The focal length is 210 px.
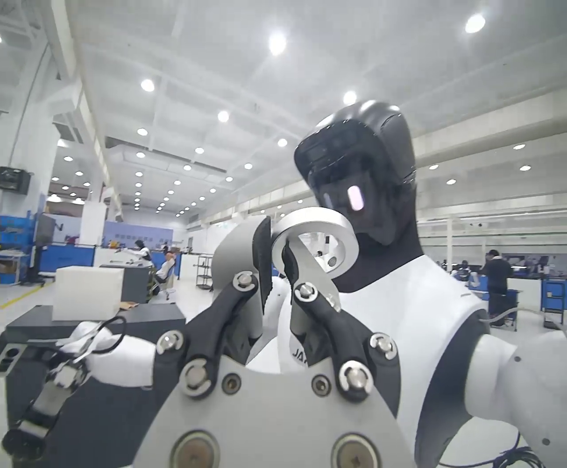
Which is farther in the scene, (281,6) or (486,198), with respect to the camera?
(486,198)

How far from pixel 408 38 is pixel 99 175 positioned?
326.56 inches

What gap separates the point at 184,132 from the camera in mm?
5411

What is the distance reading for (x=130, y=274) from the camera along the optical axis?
3213 millimetres

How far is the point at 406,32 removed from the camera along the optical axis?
2.717m

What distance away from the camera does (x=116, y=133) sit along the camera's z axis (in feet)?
18.282

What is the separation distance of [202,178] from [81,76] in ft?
12.779

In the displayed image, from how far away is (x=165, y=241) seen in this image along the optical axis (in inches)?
282.72

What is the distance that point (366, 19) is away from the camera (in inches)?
104.91

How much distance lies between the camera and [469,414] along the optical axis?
21.6 centimetres

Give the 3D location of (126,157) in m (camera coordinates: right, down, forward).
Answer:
(-4.727, -2.490, 6.458)

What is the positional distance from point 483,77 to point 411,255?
497.0 cm

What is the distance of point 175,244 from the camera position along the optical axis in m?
7.356

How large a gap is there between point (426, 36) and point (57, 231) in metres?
9.310

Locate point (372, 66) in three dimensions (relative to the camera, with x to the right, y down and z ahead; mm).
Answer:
(1572, -2784, 3301)

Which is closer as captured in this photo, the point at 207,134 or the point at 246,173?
the point at 207,134

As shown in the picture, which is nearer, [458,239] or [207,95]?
[207,95]
